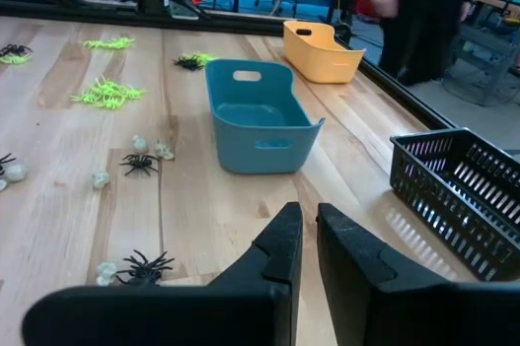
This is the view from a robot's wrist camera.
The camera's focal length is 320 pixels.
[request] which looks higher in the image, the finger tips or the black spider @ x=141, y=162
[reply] The black spider @ x=141, y=162.
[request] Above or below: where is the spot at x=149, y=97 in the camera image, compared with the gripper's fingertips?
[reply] Above.
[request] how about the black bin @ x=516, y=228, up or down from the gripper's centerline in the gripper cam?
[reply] Down.
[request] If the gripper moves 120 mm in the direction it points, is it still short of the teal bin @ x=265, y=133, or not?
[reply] Yes.
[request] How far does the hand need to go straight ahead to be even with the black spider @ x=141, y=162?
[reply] 230 mm.
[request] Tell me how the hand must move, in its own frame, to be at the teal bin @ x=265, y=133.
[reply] Left 29 mm; down 23 mm; forward 201 mm.
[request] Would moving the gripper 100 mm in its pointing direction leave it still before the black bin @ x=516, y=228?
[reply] Yes.
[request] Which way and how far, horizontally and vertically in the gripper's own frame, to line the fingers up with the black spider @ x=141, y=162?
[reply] Left 167 mm; down 62 mm.
